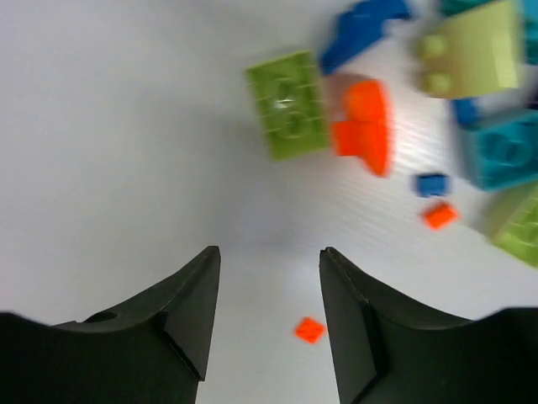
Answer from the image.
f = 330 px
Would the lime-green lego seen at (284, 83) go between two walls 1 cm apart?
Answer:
no
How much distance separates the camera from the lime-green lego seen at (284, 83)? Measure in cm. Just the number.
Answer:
15.8
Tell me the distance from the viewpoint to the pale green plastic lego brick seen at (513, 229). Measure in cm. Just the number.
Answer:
17.2
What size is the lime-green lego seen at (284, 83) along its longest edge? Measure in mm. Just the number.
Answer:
46
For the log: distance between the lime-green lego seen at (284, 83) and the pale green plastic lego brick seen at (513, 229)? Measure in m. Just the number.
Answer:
0.140
